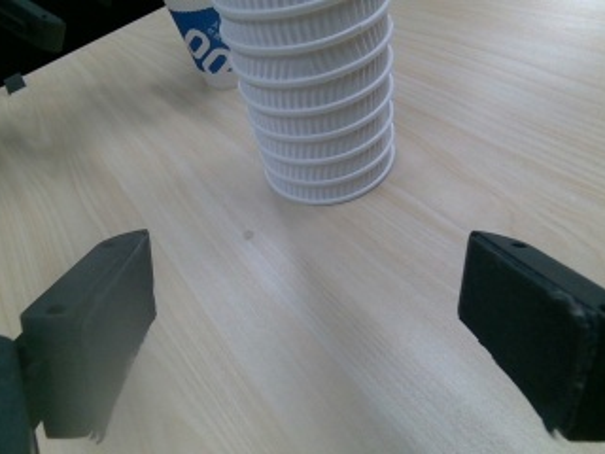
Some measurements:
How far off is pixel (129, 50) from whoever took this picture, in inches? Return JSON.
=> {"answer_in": 16.8}
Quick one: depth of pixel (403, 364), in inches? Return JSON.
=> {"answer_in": 6.6}
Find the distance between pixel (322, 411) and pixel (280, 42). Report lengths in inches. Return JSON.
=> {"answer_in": 5.8}
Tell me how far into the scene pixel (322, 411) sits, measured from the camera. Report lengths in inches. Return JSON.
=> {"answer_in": 6.3}
